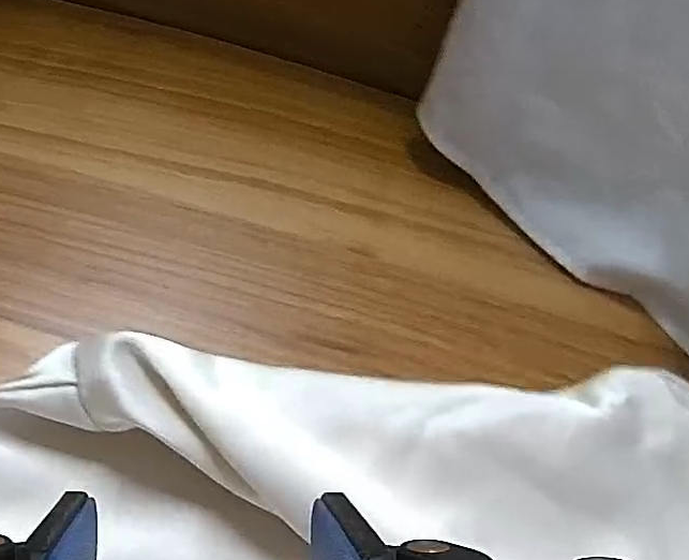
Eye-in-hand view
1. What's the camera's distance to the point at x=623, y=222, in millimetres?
330 millimetres
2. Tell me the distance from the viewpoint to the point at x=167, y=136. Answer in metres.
0.315 metres
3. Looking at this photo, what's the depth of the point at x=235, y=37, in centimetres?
36.5 centimetres
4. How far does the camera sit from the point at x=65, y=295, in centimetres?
25.3 centimetres
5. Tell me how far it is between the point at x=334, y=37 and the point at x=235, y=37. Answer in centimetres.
4.7 centimetres
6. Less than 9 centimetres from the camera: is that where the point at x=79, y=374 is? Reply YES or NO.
NO
